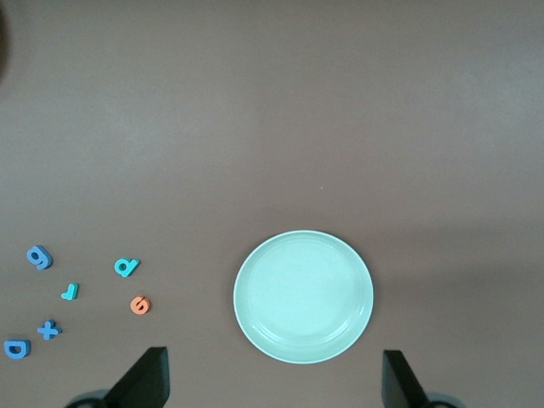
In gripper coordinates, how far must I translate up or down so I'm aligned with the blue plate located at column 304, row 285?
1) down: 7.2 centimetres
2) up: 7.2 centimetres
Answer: 1) down: 7.2 centimetres
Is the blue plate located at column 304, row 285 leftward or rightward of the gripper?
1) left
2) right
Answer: 2) right
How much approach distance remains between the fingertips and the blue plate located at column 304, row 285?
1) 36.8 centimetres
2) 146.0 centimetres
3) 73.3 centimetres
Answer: 1) 36.8 centimetres
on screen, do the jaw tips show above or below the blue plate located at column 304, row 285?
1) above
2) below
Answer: 2) below
